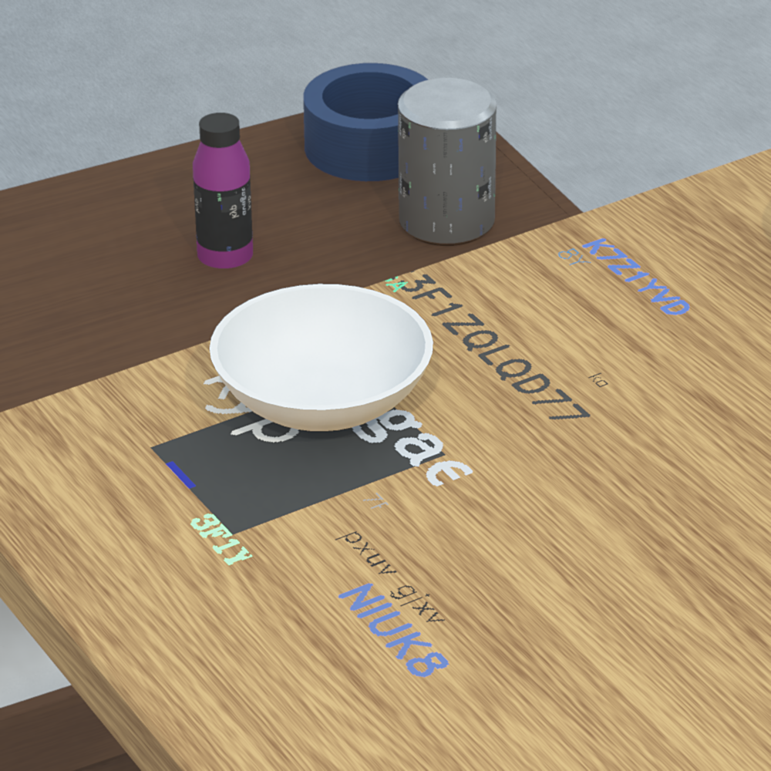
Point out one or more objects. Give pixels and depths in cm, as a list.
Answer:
- bowl (321, 355): 126.7 cm

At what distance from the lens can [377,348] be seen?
4.139 feet

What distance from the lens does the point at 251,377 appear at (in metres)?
1.249

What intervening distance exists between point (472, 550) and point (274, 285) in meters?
1.139

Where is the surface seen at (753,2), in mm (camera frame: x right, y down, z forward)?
(428, -445, 3541)

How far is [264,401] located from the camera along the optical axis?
1.202 m

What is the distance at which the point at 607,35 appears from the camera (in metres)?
3.479

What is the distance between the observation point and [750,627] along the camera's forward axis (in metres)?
1.127

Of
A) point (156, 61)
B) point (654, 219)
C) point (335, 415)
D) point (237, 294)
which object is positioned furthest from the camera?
point (156, 61)

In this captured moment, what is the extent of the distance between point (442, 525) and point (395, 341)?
0.108 metres

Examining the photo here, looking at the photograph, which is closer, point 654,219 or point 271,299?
point 271,299

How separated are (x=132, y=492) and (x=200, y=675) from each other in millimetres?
115

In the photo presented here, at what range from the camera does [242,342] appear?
1254 millimetres

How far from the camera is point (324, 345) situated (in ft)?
4.162

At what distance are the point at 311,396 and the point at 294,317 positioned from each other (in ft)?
0.138

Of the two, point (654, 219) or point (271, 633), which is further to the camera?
point (654, 219)

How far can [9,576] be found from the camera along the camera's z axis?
117.1cm

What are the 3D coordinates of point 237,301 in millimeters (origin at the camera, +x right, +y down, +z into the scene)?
(-111, -62, 2273)
